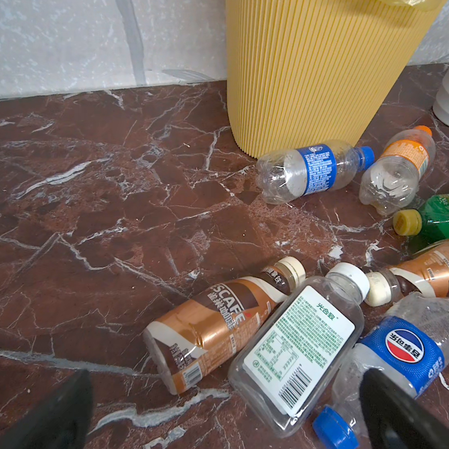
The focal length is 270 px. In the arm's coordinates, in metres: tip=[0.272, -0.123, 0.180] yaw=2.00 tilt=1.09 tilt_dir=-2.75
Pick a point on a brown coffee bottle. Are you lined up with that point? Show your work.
Brown coffee bottle: at (218, 326)
Where the gripper would land, going straight down: (210, 419)
Error right in the picture: about 0.003 m
Error up in the picture: about 0.056 m
Picture right, in the arm's axes = (cos(yaw), sin(yaw)) = (cos(2.00), sin(2.00)) = (-0.416, 0.909)
Picture up, in the arm's axes = (-sin(yaw), cos(yaw)) = (-0.909, -0.416)
Move = error right * picture right + error up * picture up = 0.003 * (-0.416, 0.909) + 0.056 * (-0.909, -0.416) = (-0.052, -0.021) m
Goal = tip + move = (0.272, -0.123) + (-0.052, -0.021) = (0.220, -0.144) m
Length of the move = sqrt((-0.052)^2 + (-0.021)^2) = 0.056 m
Lined up (within 0.02 m)? 0.056 >= 0.02, so no
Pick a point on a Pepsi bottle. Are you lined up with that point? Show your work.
Pepsi bottle: at (402, 359)
Where the gripper would land, going straight down: (210, 419)
Error right in the picture: about 0.151 m
Error up in the picture: about 0.033 m
Picture right, in the arm's axes = (cos(yaw), sin(yaw)) = (cos(2.00), sin(2.00)) = (-0.416, 0.909)
Picture up, in the arm's axes = (-sin(yaw), cos(yaw)) = (-0.909, -0.416)
Move = error right * picture right + error up * picture up = 0.151 * (-0.416, 0.909) + 0.033 * (-0.909, -0.416) = (-0.093, 0.124) m
Goal = tip + move = (0.272, -0.123) + (-0.093, 0.124) = (0.179, 0.001) m
Length of the move = sqrt((-0.093)^2 + 0.124^2) = 0.155 m
Lined up (within 0.02 m)? 0.155 >= 0.02, so no
